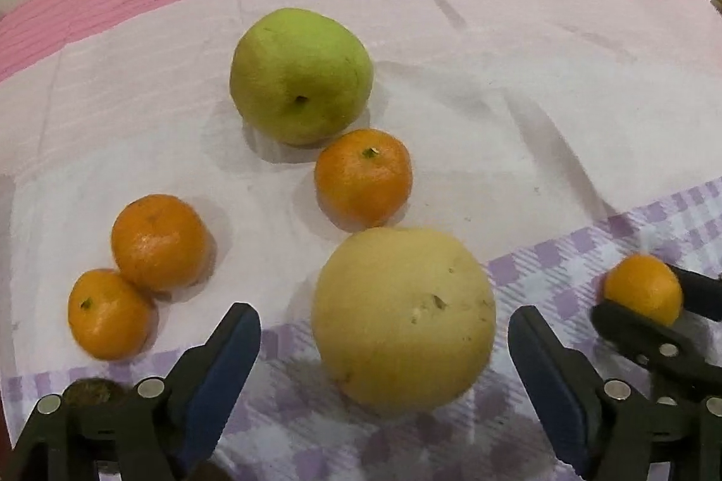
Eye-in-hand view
Q: Is the large yellow pear near (404, 317)'s width under 0.039 meters? Reply YES or NO.
A: NO
Q: Distance from camera: which is greater, the green pear near (302, 74) or the large yellow pear near (404, 317)? Answer in a sentence.
A: Of the green pear near (302, 74) and the large yellow pear near (404, 317), the more distant from the viewpoint is the green pear.
Q: How far does the green pear near (302, 74) sit from the large yellow pear near (404, 317)? Reply in plain English.
A: Straight-line distance, the large yellow pear near (404, 317) to the green pear near (302, 74): 0.098 meters.
